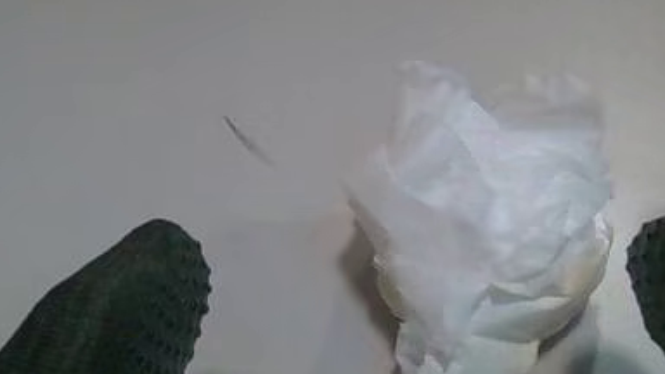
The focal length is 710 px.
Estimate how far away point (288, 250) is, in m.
0.164
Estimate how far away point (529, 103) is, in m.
0.137
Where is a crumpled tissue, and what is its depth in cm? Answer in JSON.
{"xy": [490, 234], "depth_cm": 11.6}
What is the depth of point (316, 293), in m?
0.153
